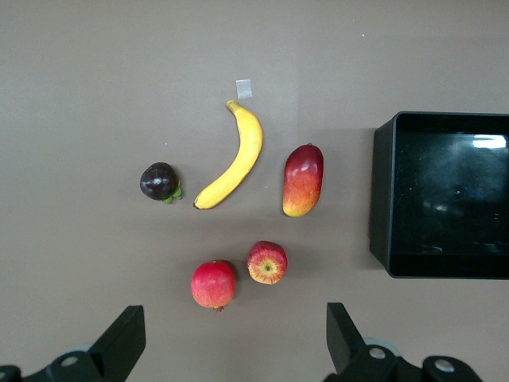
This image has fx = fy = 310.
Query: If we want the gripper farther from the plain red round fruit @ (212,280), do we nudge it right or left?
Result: right
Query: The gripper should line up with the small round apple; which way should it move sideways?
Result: right
